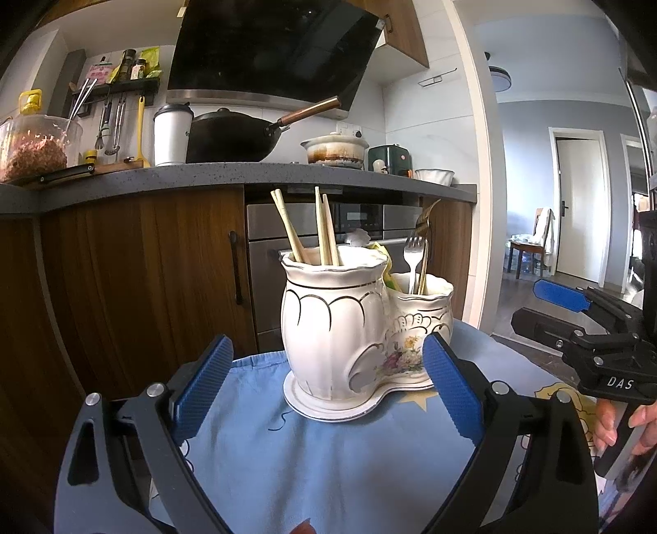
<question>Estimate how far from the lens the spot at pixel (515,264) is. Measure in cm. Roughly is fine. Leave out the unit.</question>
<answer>261</answer>
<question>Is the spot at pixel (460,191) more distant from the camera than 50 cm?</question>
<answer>yes</answer>
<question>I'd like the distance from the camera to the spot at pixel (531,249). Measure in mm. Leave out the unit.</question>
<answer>2277</answer>
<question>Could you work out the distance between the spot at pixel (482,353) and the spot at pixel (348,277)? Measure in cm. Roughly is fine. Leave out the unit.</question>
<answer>26</answer>
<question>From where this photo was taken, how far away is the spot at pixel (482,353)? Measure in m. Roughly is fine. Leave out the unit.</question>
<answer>0.29</answer>
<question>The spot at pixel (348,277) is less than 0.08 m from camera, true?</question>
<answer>no</answer>
